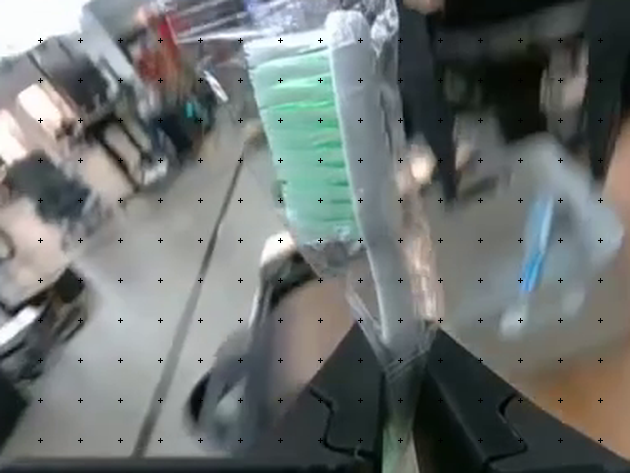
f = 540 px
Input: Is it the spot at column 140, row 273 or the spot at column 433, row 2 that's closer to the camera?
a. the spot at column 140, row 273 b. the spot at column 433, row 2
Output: b
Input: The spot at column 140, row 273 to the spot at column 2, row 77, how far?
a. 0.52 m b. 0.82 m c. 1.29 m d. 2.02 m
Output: d
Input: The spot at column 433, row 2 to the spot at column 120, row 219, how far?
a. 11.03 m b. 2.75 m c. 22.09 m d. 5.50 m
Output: d
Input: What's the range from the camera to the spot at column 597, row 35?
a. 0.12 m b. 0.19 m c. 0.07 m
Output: b
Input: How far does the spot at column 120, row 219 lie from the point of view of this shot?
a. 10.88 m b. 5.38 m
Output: b
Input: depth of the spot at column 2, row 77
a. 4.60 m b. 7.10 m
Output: a
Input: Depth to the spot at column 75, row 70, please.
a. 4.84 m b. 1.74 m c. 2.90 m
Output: a
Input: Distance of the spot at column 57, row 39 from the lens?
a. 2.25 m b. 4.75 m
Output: b
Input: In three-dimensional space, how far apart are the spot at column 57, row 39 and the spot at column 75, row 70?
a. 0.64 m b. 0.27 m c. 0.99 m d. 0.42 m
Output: b
